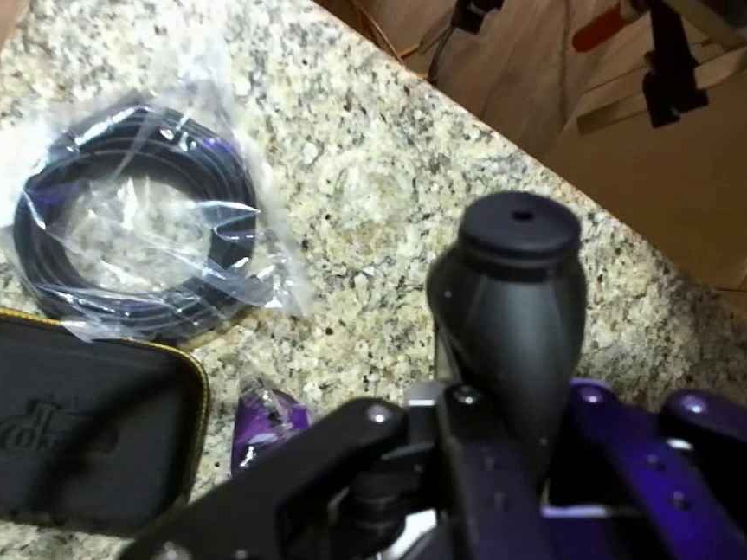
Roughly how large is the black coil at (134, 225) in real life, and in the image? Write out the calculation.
Physical size ≈ 12.3 cm
Opposite edges: (120, 325), (152, 105)
Apparent size = √((152 - 120)² + (325 - 105)²) = 222 px
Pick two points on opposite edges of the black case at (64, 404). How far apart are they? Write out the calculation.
Physical size ≈ 9.6 cm
Opposite edges: (40, 519), (79, 339)
Apparent size = √((79 - 40)² + (519 - 339)²) = 184 px
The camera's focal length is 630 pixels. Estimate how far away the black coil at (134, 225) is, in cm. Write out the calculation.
Depth = focal length × physical size / apparent size = 630 × 12.3 / 222 = 34.9 cm
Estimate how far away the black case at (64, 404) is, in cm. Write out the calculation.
Depth = focal length × physical size / apparent size = 630 × 9.6 / 184 = 32.9 cm
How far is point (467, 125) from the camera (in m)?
0.422
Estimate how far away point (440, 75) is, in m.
1.243
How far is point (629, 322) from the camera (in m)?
0.465
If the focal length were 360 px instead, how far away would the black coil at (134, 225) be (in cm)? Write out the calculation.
Depth = focal length × physical size / apparent size = 360 × 12.3 / 222 = 19.9 cm
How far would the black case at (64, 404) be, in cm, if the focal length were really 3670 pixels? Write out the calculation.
Depth = focal length × physical size / apparent size = 3670 × 9.6 / 184 = 191.5 cm
